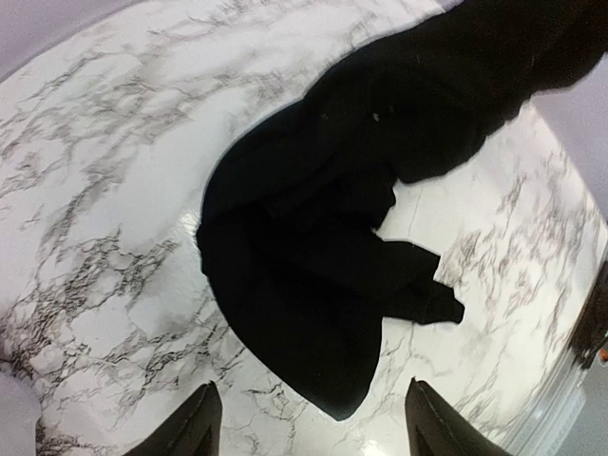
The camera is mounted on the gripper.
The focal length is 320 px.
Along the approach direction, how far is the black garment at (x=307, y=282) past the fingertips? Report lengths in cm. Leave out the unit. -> 12.9
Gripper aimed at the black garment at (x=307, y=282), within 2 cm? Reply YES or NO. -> NO
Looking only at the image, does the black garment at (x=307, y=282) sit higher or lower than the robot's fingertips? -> higher
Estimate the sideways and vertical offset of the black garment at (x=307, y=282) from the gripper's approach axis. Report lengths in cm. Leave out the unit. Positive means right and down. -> [-0.3, 3.8]
